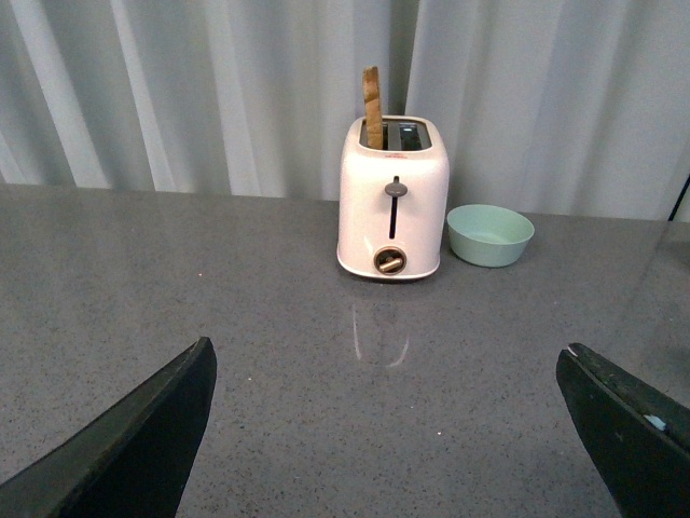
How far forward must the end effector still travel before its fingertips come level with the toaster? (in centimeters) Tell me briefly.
Around 36.1 centimeters forward.
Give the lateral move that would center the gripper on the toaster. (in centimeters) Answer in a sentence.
It comes to 4.4 centimeters to the right.
